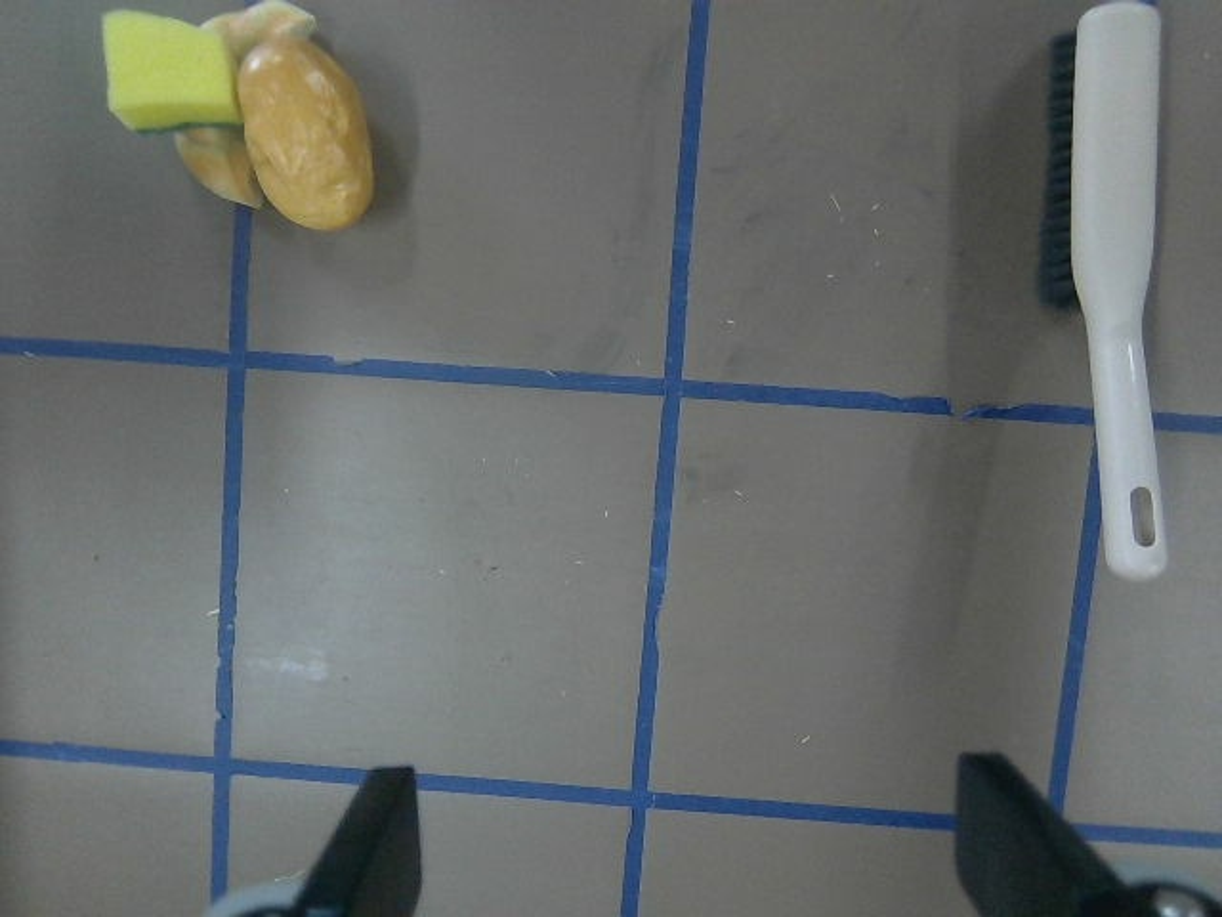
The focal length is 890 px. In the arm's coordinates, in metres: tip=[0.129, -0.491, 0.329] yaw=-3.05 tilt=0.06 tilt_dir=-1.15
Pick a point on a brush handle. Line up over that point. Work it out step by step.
Brush handle: pixel (1117, 33)
Going straight down, the gripper lands at: (654, 536)
Gap right in the image ≈ 0.226 m
Gap up in the image ≈ 0.246 m
Image right, in the arm's axes = (cos(yaw), sin(yaw)) = (cos(-3.05), sin(-3.05)) = (-0.996, -0.091)
Image up, in the arm's axes = (-sin(yaw), cos(yaw)) = (0.091, -0.996)
Move = gap right × image right + gap up × image up = 0.226 × (-0.996, -0.091) + 0.246 × (0.091, -0.996) = (-0.203, -0.266) m
Goal = tip + move = (0.129, -0.491) + (-0.203, -0.266) = (-0.074, -0.757) m
Distance to move = √((-0.203)² + (-0.266)²) = 0.335 m
Lined up before the move (within 0.02 m)? 0.335 ≥ 0.02, so no
